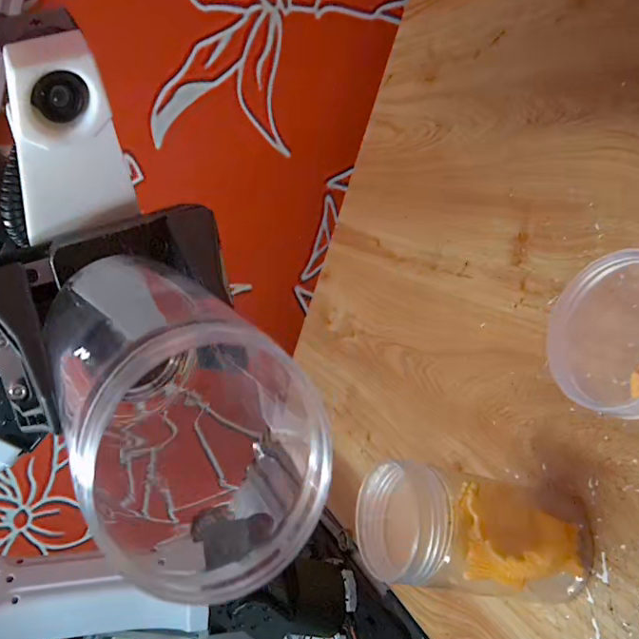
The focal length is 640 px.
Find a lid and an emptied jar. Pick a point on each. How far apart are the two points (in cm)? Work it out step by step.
Lid: pixel (405, 509), depth ~ 34.9 cm
Emptied jar: pixel (456, 532), depth ~ 34.8 cm
Difference in the image plane ~ 3.0 cm
Depth difference = 34.9 - 34.8 = 0.1 cm
Distance = sqrt(difference in the image plane**2 + depth difference**2) = sqrt(3.0**2 + 0.1**2) = 3.0 cm
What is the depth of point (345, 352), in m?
0.704
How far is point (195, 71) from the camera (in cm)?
74.4
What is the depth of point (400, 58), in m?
0.726
